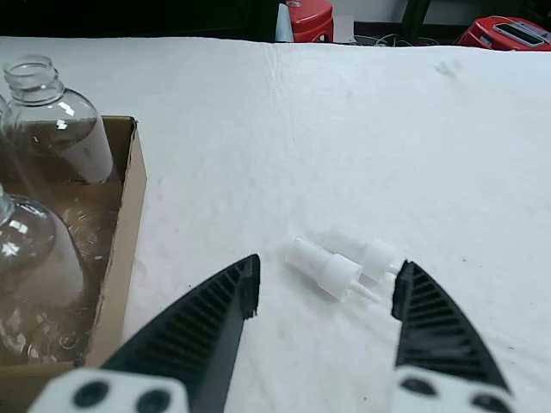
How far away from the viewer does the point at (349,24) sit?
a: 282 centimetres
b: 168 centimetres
b: 168 centimetres
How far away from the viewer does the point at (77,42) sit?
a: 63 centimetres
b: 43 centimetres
b: 43 centimetres
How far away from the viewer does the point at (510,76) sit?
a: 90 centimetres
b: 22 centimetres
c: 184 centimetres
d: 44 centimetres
d: 44 centimetres
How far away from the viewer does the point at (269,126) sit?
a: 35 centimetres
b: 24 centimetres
a: 35 centimetres
